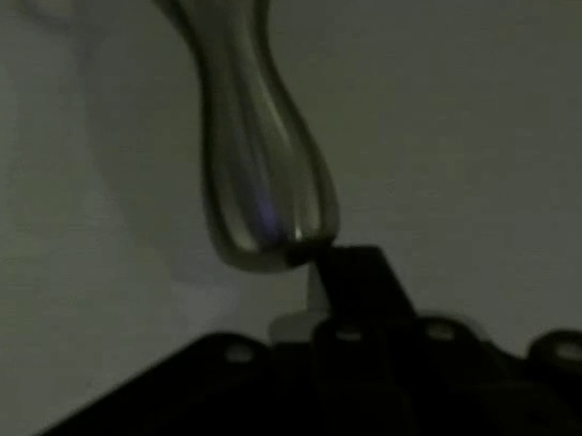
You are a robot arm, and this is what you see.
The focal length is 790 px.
I need to know if point [143, 119] is closer than 10 cm to the camera.
[1] Yes
[2] No
2
Let me check the distance from point [143, 119] to point [224, 272].
[1] 3 cm
[2] 7 cm
2
Under 20 cm from the camera, point [95, 320]?
[1] Yes
[2] No
2
I need the actual distance from point [95, 320] to point [119, 318], not the on-screen one.
[1] 2 cm
[2] 1 cm
2
From where this photo was taken, how far away is point [224, 272]?
[1] 30 cm
[2] 49 cm
1
Does the gap between the lens and point [119, 318] exceed 20 cm?
[1] Yes
[2] No
1
Depth to point [58, 103], please.
[1] 63 cm
[2] 30 cm
2
Depth reading at point [146, 40]?
[1] 30 cm
[2] 53 cm
1
